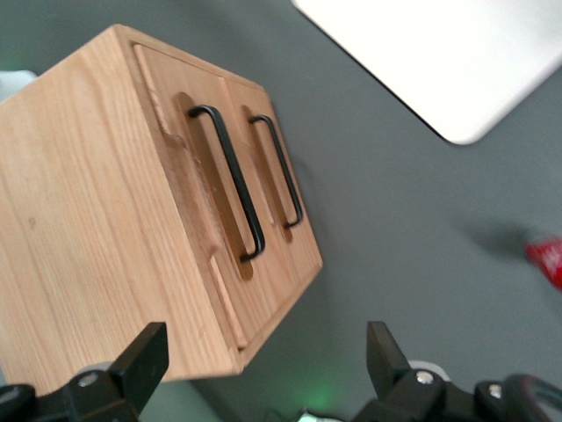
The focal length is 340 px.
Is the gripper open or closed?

It is open.

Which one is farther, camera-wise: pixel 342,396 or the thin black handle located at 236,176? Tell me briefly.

Pixel 342,396 is further away.

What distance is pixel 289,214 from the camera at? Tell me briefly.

51.8 cm, roughly.

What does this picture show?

A small wooden cabinet with dark handles sits on a grey surface, with a flat silver object and part of a red item nearby and black gripper fingers at the bottom edge.

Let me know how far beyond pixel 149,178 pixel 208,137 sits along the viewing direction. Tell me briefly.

6.4 cm farther.

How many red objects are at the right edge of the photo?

There is one red object at the right edge.

